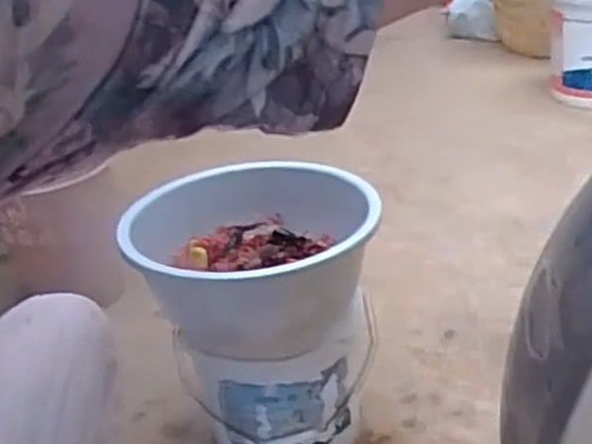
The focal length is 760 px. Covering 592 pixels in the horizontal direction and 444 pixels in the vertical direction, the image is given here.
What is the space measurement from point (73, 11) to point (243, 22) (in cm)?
4.4

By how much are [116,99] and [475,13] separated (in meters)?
2.732

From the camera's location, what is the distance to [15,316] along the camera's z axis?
67.5 cm

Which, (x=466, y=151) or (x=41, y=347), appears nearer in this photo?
(x=41, y=347)

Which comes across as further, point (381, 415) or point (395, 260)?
point (395, 260)

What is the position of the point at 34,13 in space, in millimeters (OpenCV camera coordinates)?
(-64, -51, 186)

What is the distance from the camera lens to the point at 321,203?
41.81 inches

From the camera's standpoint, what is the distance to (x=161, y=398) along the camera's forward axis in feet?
4.135

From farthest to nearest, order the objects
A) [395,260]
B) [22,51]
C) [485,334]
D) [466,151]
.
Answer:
[466,151], [395,260], [485,334], [22,51]

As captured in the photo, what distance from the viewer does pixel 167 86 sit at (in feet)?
0.707

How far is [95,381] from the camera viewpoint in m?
0.694

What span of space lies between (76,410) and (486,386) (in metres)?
0.695

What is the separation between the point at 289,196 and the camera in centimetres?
107.2

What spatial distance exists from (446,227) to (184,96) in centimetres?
147.0

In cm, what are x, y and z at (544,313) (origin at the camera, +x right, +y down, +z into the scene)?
(10.4, 3.8, 31.9)

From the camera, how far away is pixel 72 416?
66.4cm

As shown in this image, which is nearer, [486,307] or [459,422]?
[459,422]

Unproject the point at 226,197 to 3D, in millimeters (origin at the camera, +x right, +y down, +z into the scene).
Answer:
(-98, -35, 1075)

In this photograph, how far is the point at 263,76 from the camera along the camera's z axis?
9.15 inches

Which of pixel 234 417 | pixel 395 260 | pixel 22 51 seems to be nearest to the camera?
pixel 22 51

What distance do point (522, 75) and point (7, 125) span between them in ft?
8.020

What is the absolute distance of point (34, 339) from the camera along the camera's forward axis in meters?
0.661

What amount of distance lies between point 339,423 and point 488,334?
1.167 ft
